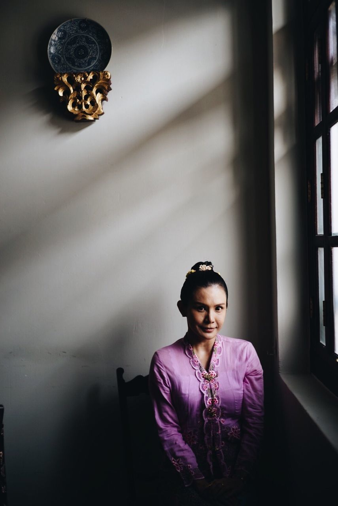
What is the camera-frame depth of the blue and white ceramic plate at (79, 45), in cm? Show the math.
Edges: (47, 45), (111, 45)
Real size across the view ≈ 28.9 cm
Size in pixels = 111 − 47 = 64 px
Focal length ≈ 410 px
Distance from the camera = focal length × real size ÷ size in pixels = 410 × 28.9 ÷ 64 = 185.1 cm
